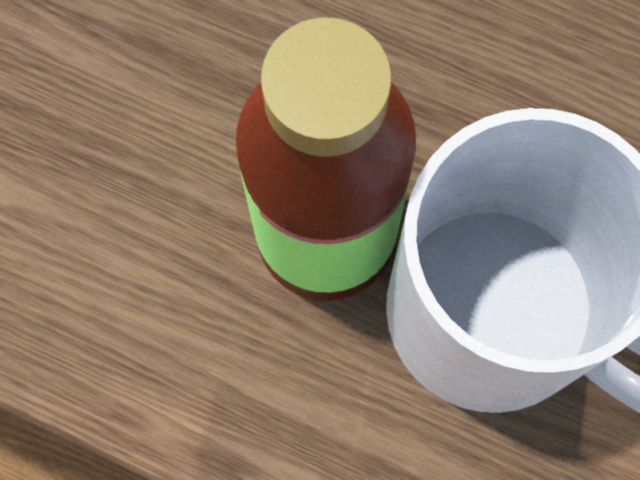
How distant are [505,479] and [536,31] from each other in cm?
16.1

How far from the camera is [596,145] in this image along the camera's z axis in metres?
0.327

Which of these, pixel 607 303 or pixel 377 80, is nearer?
pixel 377 80

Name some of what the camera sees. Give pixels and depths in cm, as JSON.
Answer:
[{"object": "bottle", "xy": [326, 159], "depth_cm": 29.1}]

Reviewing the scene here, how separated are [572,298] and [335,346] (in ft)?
0.269

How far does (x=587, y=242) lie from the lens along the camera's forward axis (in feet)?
1.270

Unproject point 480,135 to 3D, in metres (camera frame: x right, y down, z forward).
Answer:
(0.044, -0.028, 0.325)

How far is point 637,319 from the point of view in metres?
0.309

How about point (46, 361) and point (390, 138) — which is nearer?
point (390, 138)

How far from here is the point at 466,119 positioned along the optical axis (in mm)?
427

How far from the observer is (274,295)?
41.1 centimetres

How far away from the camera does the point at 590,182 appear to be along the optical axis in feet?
1.153

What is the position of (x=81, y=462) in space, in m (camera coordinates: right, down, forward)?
(-0.242, 0.225, 1.213)

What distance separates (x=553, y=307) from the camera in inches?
15.98

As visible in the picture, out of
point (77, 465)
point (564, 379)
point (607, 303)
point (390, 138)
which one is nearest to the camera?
point (390, 138)

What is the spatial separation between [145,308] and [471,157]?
0.433 ft

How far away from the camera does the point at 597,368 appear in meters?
0.376

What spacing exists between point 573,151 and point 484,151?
0.082 feet
